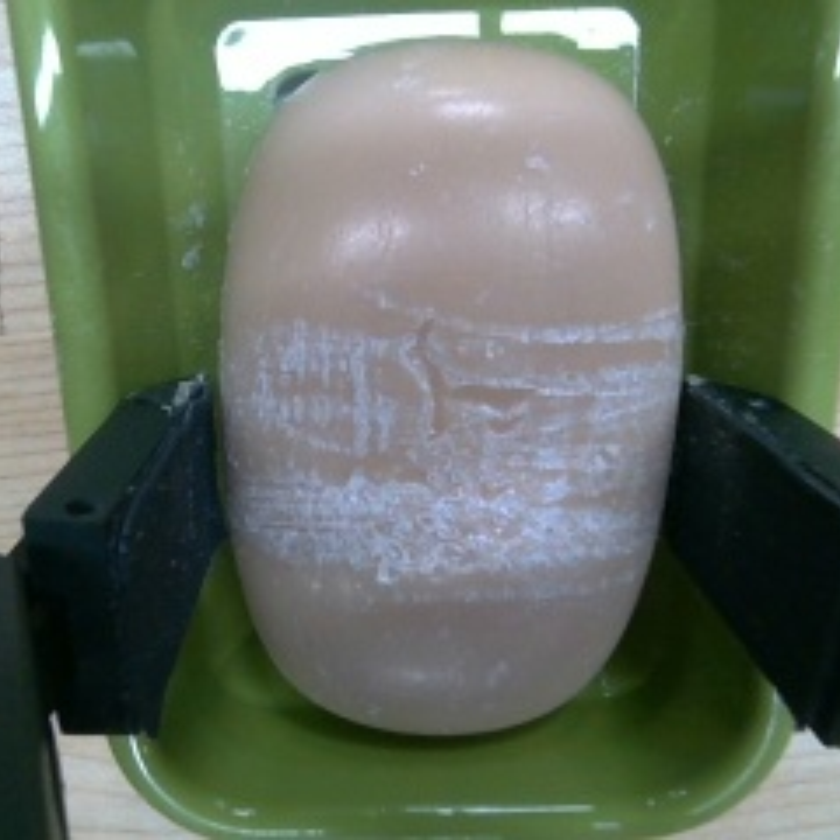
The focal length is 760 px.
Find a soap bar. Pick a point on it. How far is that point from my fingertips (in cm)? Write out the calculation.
Where the fingertips would meet: pixel (432, 470), depth ≈ 11.4 cm
Soap bar: pixel (453, 348), depth ≈ 7.4 cm
Ahead = object depth - fingertip depth = 7.4 - 11.4 = -4.0 cm
Right of the fingertips ≈ -0.1 cm
Down from the fingertips ≈ -1.4 cm
Distance = sqrt(ahead^2 + right^2 + down^2) = sqrt((-4.0)^2 + (-0.1)^2 + (-1.4)^2) = 4.2 cm
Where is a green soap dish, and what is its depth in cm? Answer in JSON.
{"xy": [152, 78], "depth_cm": 10.5}
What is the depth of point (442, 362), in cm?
7.4
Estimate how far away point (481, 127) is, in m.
0.074
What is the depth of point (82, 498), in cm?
6.8
